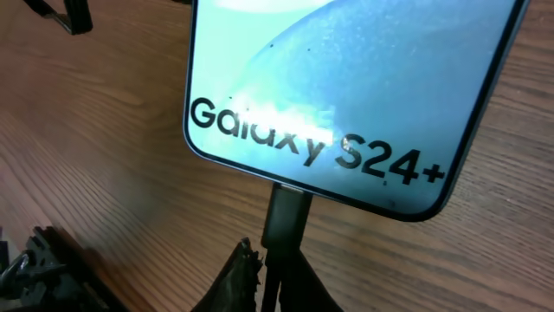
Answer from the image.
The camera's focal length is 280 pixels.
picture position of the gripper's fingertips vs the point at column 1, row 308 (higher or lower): Higher.
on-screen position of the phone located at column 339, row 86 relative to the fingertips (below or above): Above.
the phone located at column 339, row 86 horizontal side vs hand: Right.
